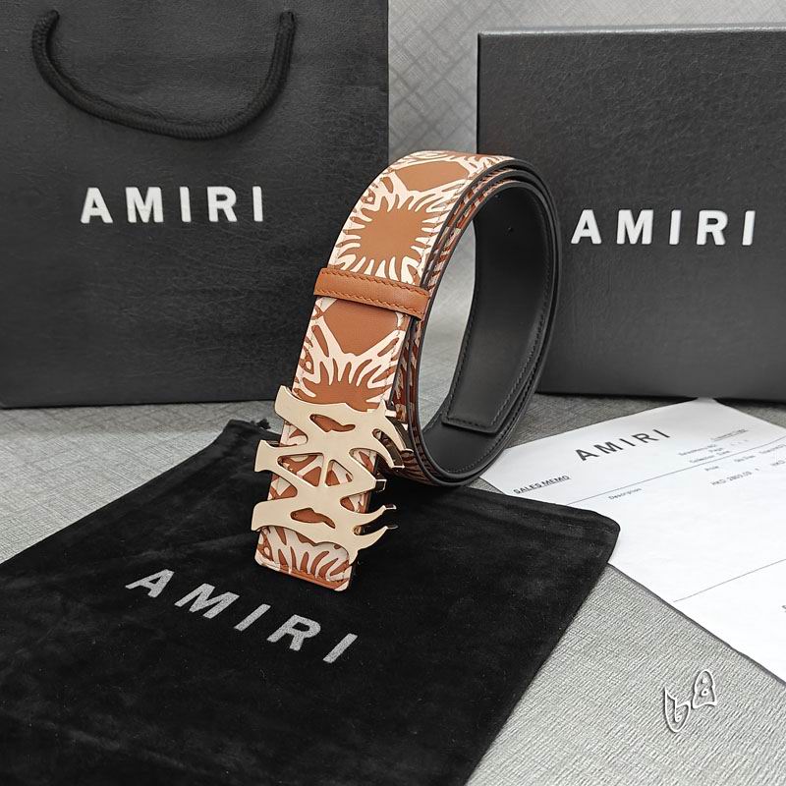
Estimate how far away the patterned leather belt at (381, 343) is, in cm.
38.0
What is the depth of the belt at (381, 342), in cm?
38.0
